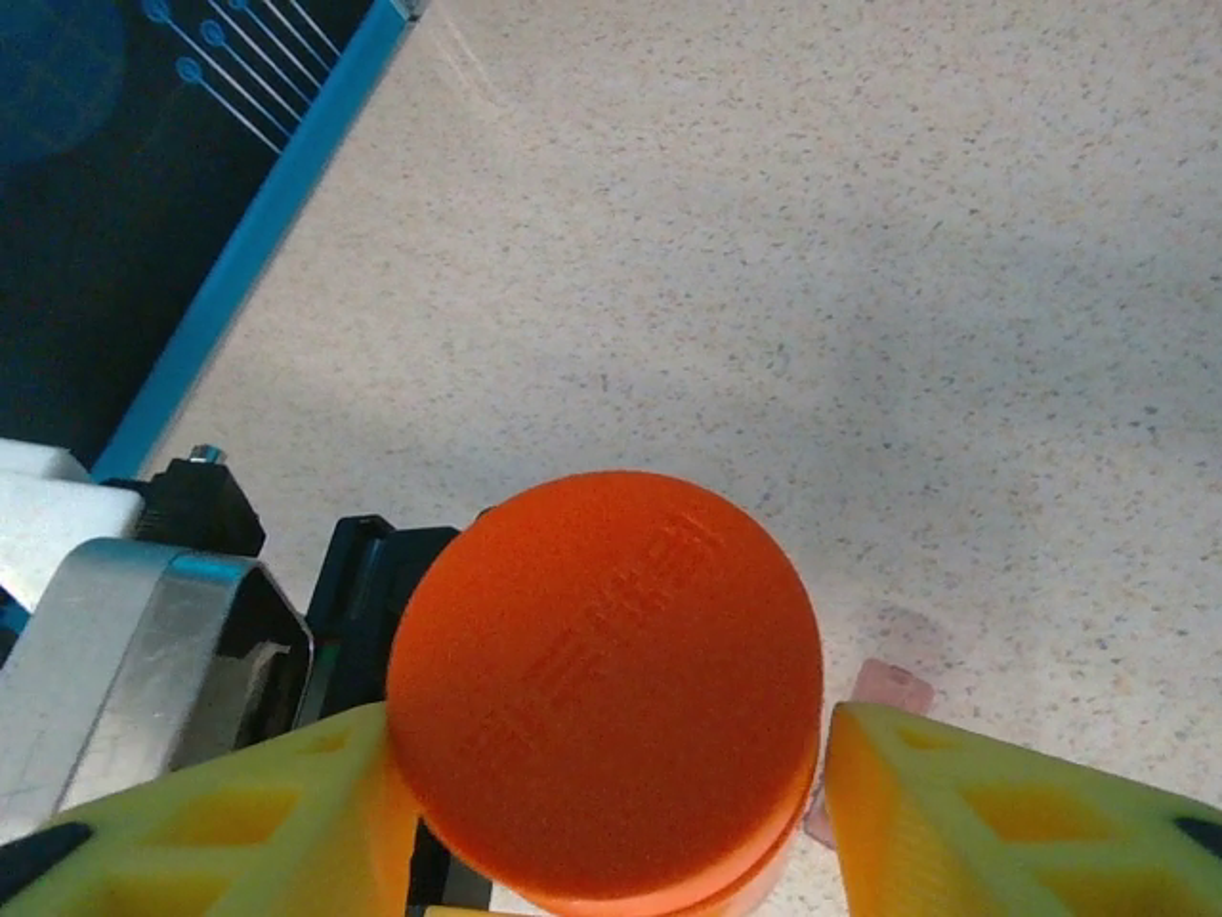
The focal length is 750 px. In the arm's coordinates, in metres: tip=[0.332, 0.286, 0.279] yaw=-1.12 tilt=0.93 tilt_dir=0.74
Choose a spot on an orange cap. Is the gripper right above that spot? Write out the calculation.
Orange cap: pixel (604, 686)
Going straight down, the gripper lands at: (624, 743)
Offset right in the image ≈ 0.003 m
Offset up in the image ≈ 0.005 m
Image right, in the arm's axes = (cos(yaw), sin(yaw)) = (cos(-1.12), sin(-1.12)) = (0.436, -0.900)
Image up, in the arm's axes = (-sin(yaw), cos(yaw)) = (0.900, 0.436)
Move = offset right × image right + offset up × image up = 0.003 × (0.436, -0.900) + 0.005 × (0.900, 0.436) = (0.006, -0.001) m
New position = tip + move = (0.332, 0.286) + (0.006, -0.001) = (0.338, 0.285) m
Distance to move = √(0.006² + (-0.001)²) = 0.006 m
Lined up (within 0.02 m)? 0.006 < 0.02, so yes
